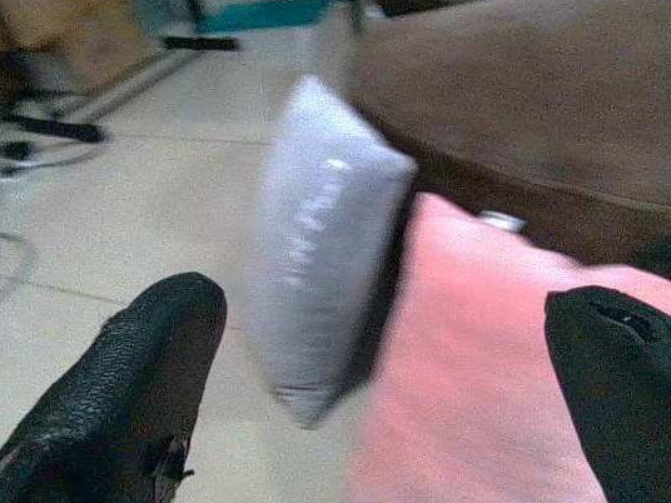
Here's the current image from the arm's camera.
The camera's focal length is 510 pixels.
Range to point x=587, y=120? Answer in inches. 16.9
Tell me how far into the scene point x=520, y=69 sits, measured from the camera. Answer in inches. 19.3
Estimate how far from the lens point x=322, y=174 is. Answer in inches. 20.8
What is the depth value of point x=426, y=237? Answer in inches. 20.0
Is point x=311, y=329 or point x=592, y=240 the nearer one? point x=592, y=240
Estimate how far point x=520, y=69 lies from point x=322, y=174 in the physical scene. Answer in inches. 8.5
